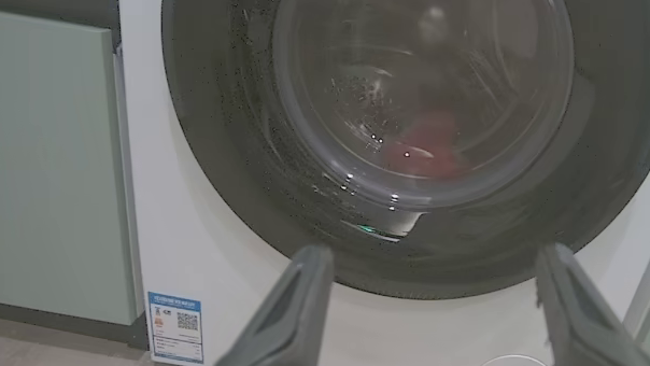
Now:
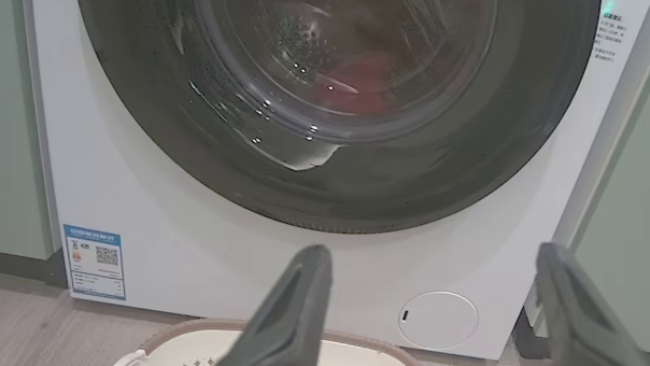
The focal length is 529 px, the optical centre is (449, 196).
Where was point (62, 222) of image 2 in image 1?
[147, 289]
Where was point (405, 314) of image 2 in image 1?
out of view
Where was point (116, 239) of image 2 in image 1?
[197, 305]
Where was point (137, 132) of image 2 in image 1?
[218, 204]
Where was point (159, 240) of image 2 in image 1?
[237, 306]
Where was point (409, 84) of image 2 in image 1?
[482, 149]
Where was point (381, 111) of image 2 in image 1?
[454, 176]
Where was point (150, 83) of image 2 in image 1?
[232, 158]
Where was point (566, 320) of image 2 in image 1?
on the gripper
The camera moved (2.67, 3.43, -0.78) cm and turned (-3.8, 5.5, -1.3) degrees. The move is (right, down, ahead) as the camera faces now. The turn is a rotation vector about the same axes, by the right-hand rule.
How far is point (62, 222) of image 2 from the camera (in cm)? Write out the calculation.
In image 1: (147, 289)
Lens distortion: too large to triangulate
Estimated depth ≈ 63.3 cm
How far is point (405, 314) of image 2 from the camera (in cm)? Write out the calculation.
In image 1: out of view, so can't triangulate
Estimated depth ≈ 73.7 cm
